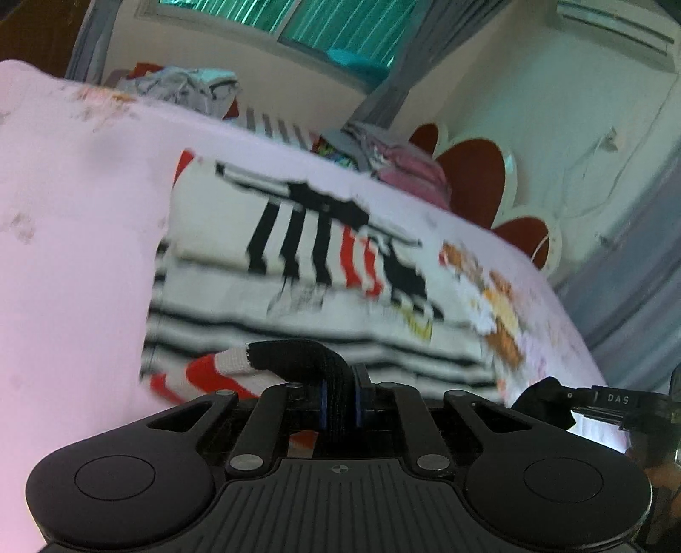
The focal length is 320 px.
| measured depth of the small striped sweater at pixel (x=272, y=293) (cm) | 31 |
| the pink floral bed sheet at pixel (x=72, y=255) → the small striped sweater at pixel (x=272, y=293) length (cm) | 20 |
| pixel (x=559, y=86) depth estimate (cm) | 110 |
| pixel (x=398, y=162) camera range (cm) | 120 |
